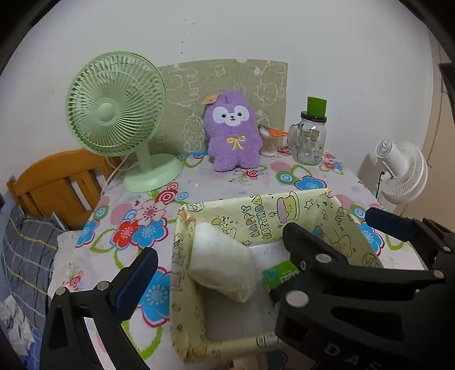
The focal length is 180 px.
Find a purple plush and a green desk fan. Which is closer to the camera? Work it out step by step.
Purple plush: pixel (233, 134), depth ≈ 39.5 cm
Green desk fan: pixel (114, 105), depth ≈ 21.7 cm
Comparison: 21.7 < 39.5
Closer to the camera: green desk fan
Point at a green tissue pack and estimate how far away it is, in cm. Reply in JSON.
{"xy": [280, 275], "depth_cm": 18.9}
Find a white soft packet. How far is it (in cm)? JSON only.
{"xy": [219, 262], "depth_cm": 17.0}
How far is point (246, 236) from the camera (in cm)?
22.9
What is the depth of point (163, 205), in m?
0.348
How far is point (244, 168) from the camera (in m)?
0.441
